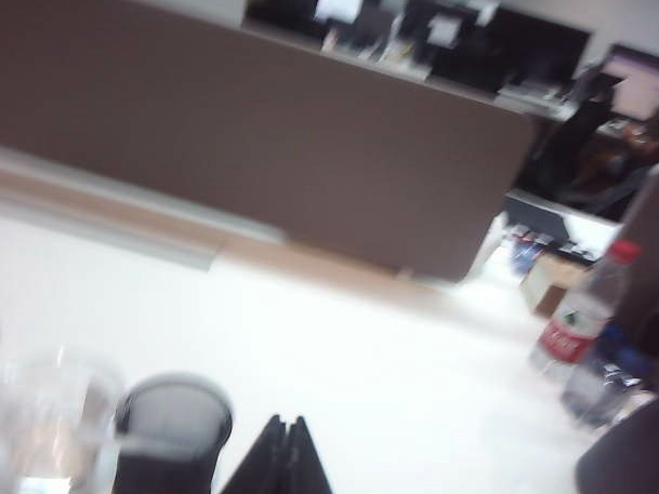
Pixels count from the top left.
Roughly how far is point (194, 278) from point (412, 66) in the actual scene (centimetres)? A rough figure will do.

331 cm

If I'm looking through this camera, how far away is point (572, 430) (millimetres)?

663 mm

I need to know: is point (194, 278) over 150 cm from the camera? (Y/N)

N

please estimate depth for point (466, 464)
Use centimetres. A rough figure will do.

56 cm

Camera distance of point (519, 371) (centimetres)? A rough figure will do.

74 cm

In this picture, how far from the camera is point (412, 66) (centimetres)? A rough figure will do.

361 cm

